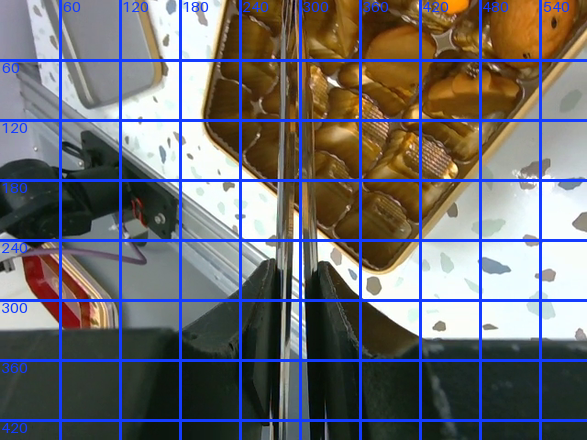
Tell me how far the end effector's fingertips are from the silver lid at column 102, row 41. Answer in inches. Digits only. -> 16.2
